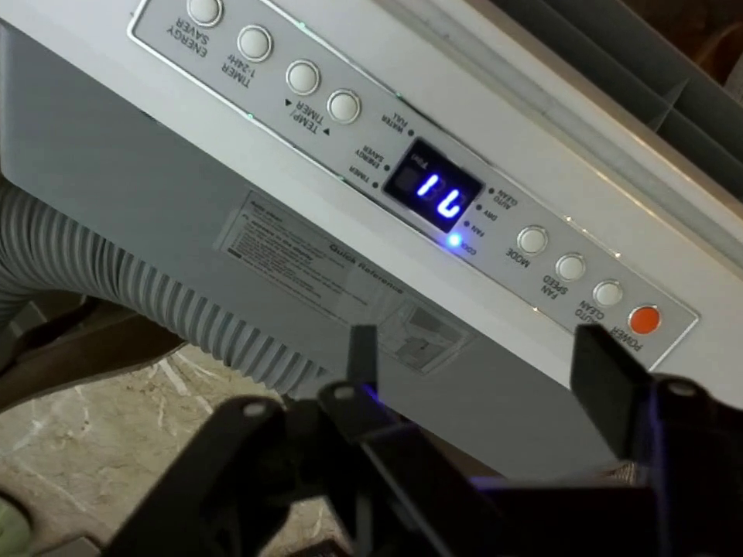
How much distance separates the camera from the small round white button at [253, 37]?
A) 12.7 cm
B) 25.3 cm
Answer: B) 25.3 cm
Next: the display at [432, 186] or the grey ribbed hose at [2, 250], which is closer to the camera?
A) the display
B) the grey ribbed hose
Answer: A) the display
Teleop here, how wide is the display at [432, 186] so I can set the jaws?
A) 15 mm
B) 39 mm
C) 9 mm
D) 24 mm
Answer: B) 39 mm
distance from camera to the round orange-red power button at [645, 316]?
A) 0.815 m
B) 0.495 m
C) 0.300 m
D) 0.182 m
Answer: C) 0.300 m
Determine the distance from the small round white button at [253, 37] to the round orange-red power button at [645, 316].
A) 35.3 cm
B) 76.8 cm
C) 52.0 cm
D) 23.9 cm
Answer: D) 23.9 cm
